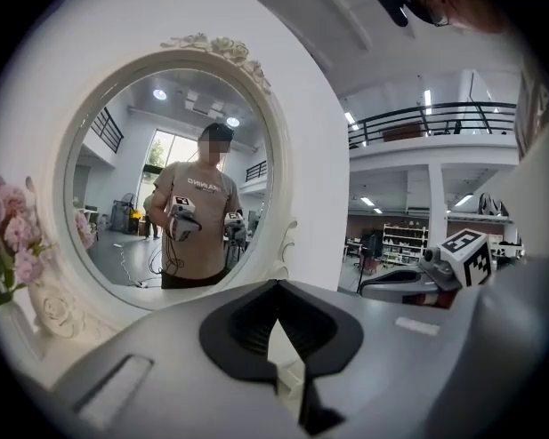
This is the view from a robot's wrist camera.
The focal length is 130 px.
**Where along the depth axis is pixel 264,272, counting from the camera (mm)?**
309 millimetres.

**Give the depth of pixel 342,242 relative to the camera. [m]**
0.745 metres.

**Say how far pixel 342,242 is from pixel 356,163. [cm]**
248.1 centimetres.

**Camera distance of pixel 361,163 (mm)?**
2322 millimetres.

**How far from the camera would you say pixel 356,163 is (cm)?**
240.7 centimetres.

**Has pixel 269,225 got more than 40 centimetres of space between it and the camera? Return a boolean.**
False

